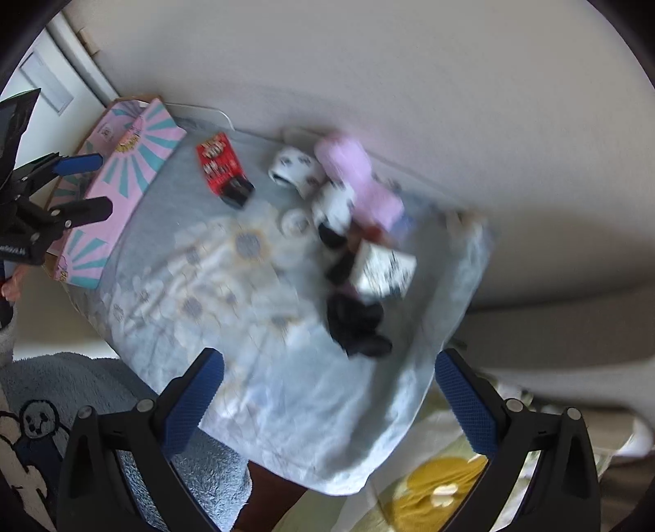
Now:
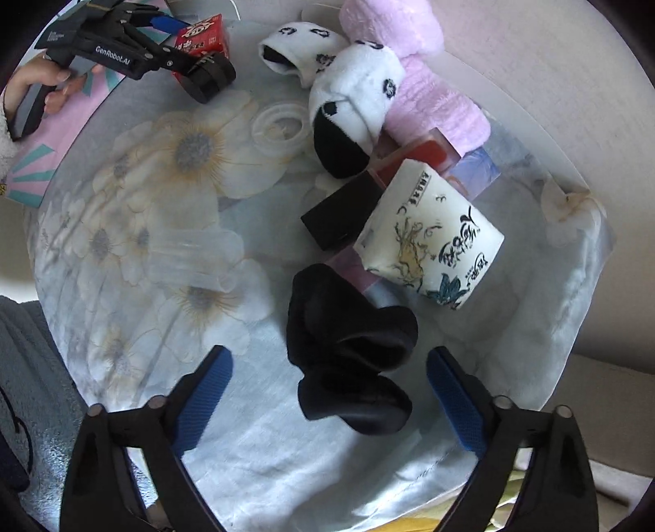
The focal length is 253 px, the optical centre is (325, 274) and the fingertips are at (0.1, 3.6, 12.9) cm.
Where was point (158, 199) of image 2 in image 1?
[234, 274]
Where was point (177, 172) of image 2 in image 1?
[241, 258]
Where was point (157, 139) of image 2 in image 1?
[216, 236]
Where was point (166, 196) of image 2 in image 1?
[239, 273]
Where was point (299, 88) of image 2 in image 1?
[299, 197]
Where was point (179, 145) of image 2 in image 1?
[236, 240]
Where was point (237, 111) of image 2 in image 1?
[266, 216]
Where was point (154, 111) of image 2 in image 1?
[201, 214]
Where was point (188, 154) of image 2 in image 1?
[246, 247]
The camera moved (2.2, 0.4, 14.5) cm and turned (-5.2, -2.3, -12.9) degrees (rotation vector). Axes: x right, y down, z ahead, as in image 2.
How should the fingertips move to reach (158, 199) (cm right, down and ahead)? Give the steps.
Same point in image 1: (234, 274)
Lens distortion: too large to triangulate
Estimated depth: about 13.6 cm
Right of the camera: about -11.1 cm
Down from the camera: about -5.0 cm
Offset = (right, down, depth) - fingertips = (-11.1, -5.0, 13.6) - (0.1, 3.6, 12.9) = (-11.2, -8.6, 0.7) cm
Would the fingertips close on that exact spot? no
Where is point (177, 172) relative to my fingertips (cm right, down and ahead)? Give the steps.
Same point in image 1: (241, 258)
Lens distortion: too large to triangulate
Estimated depth: about 13.6 cm
Right of the camera: about -9.8 cm
Down from the camera: about -6.7 cm
Offset = (right, down, depth) - fingertips = (-9.8, -6.7, 13.6) - (0.1, 3.6, 12.9) = (-9.9, -10.3, 0.7) cm
Would the fingertips close on that exact spot? no
